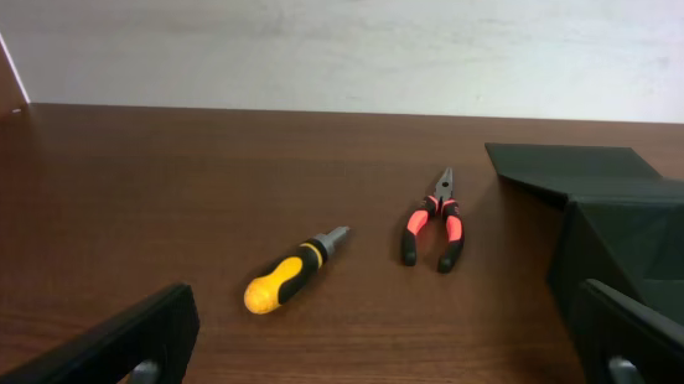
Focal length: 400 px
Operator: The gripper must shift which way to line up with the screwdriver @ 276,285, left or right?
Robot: Left
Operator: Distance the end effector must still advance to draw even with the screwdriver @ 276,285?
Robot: 0.143 m
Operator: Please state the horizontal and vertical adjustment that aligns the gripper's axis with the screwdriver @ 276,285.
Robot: Left: 0.075 m, down: 0.129 m
